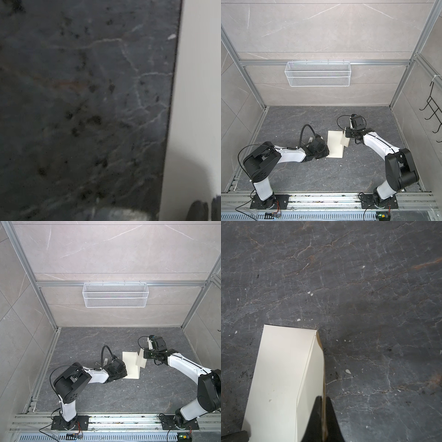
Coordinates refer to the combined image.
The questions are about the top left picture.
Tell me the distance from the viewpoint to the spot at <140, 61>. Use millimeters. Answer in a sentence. The distance between the lens and the spot at <140, 61> is 84 millimeters.
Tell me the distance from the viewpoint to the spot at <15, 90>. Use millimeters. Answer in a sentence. The distance between the lens and the spot at <15, 90> is 78 millimeters.
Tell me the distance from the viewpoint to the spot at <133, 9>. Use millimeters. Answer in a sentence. The distance between the lens and the spot at <133, 9> is 81 millimeters.
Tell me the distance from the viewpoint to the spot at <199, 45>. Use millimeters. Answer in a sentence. The distance between the lens and the spot at <199, 45> is 88 millimeters.
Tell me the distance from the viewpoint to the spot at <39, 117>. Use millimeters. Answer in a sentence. The distance between the lens and the spot at <39, 117> is 81 millimeters.
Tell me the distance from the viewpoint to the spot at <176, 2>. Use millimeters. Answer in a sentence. The distance between the lens and the spot at <176, 2> is 83 millimeters.
